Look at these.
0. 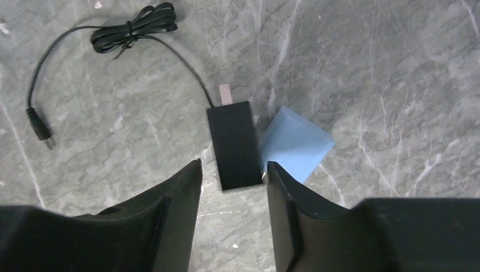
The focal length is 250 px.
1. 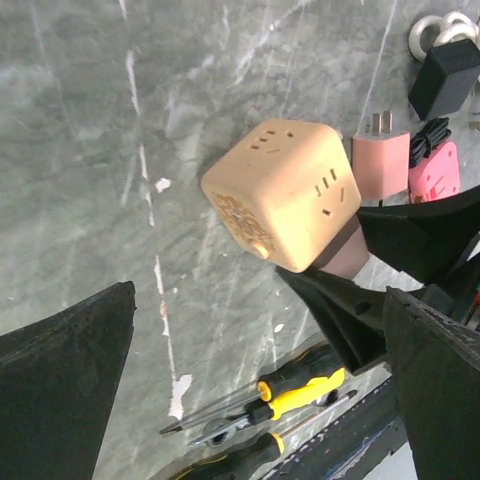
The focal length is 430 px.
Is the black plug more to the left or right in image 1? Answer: Right
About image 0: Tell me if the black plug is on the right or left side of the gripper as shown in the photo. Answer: Left
